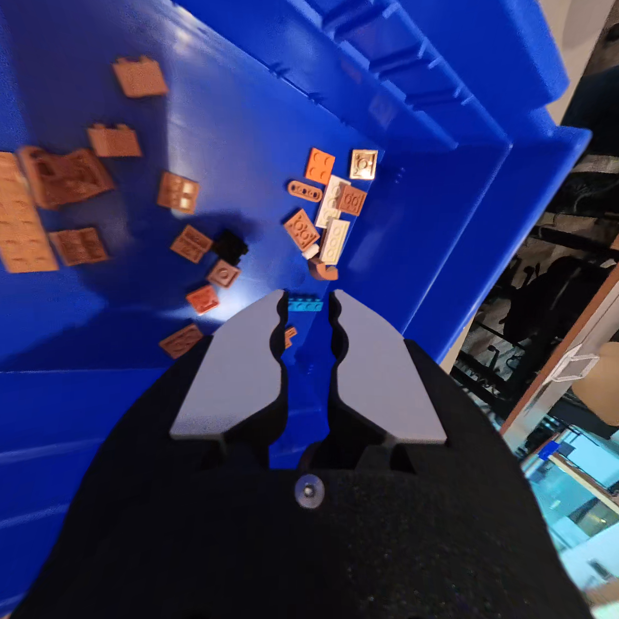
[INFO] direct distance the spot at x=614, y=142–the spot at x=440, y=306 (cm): 165.6
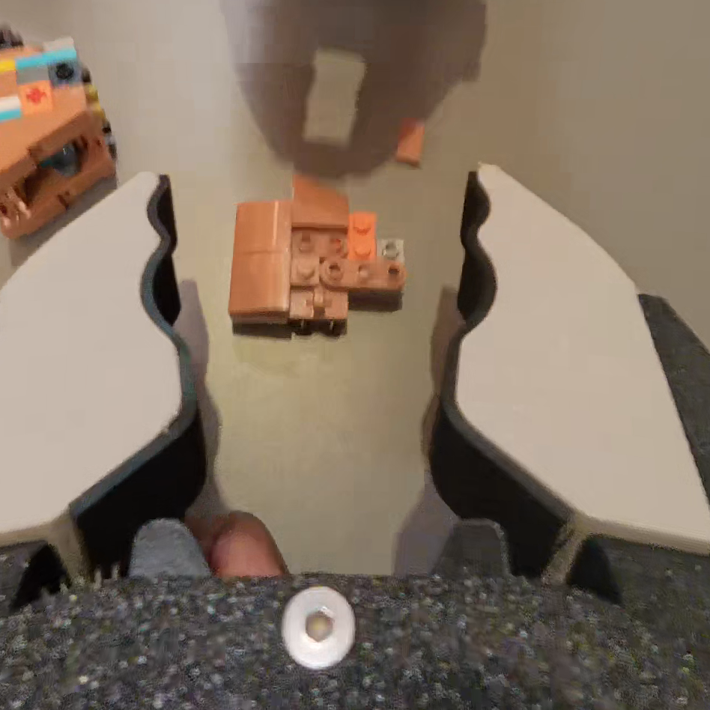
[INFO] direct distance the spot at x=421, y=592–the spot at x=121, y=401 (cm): 4.1
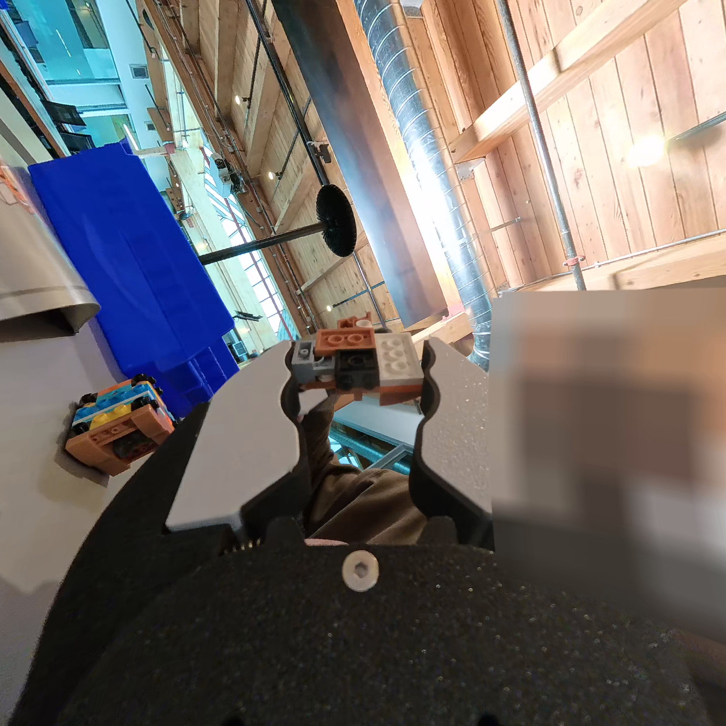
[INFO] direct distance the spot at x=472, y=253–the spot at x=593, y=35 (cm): 108.9
